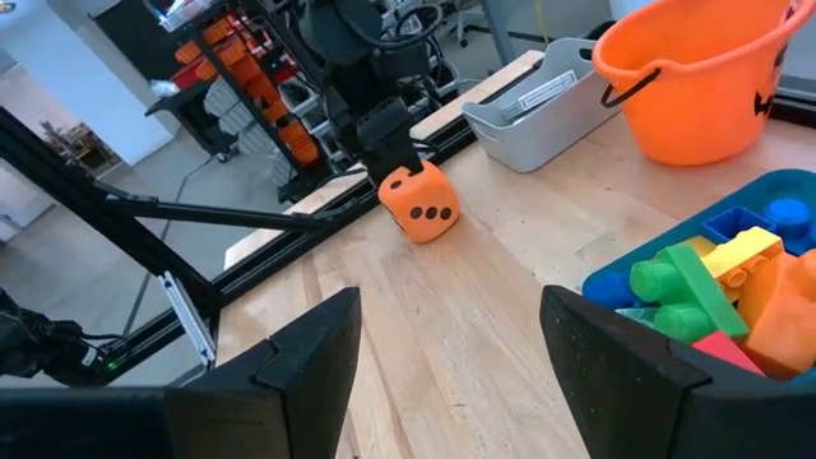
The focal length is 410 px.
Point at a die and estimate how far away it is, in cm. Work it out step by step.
Position in the image: (417, 196)
Edges: (394, 219), (447, 180)
Span in the image = √((447 - 394)² + (219 - 180)²) = 66 px
Actual span ≈ 8.4 cm
Distance = focal length × actual span / span in the image = 410 × 8.4 / 66 = 52.2 cm
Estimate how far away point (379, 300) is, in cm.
51.4
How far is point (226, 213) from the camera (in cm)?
60.9
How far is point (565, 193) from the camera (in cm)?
49.4
